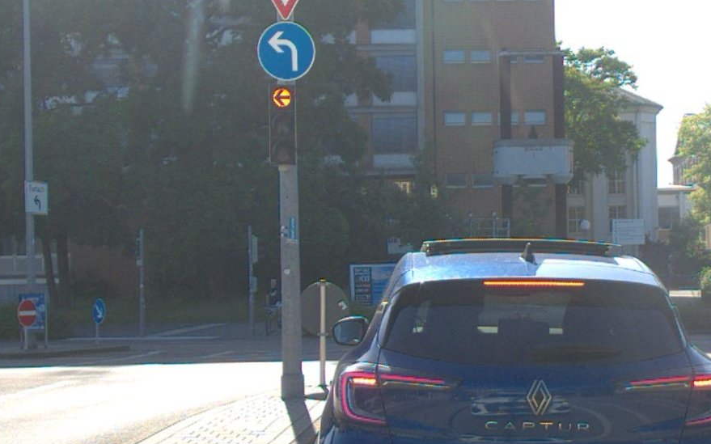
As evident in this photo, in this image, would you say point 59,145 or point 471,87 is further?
point 471,87

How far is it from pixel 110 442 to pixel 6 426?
2.33 metres

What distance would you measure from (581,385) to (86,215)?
4934 centimetres

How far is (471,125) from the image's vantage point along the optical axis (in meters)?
79.5

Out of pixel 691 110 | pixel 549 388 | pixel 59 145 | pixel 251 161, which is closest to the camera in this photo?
pixel 549 388

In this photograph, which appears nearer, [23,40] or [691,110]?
[23,40]

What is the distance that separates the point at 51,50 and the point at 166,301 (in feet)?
39.6

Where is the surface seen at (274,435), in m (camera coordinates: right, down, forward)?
(-0.65, 1.65, 10.70)

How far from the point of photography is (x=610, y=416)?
4794 mm

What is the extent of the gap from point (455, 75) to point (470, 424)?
75.6 metres

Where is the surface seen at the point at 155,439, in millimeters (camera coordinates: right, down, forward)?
(-1578, 1656, 10649)

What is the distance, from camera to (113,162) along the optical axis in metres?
50.7

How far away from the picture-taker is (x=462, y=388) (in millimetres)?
4836

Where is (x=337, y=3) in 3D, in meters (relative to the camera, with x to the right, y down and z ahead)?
(-0.69, -8.61, 54.76)

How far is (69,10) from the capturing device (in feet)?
170

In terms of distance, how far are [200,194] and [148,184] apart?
2100mm

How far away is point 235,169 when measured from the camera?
176ft

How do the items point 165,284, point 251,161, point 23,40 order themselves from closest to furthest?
point 251,161 → point 23,40 → point 165,284

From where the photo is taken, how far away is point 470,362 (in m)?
4.85

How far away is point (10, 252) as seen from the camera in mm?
68747

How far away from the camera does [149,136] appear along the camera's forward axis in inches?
2081

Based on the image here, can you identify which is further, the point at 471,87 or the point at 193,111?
the point at 471,87

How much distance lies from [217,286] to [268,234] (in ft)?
17.0
